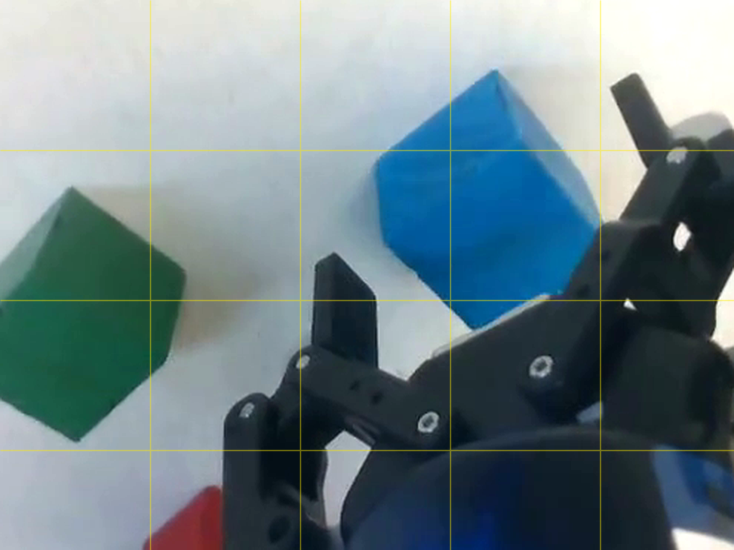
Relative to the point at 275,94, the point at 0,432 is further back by 8 centimetres.
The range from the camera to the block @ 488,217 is 26 centimetres.
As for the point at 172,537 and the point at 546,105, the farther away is the point at 172,537.
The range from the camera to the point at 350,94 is 29 centimetres.
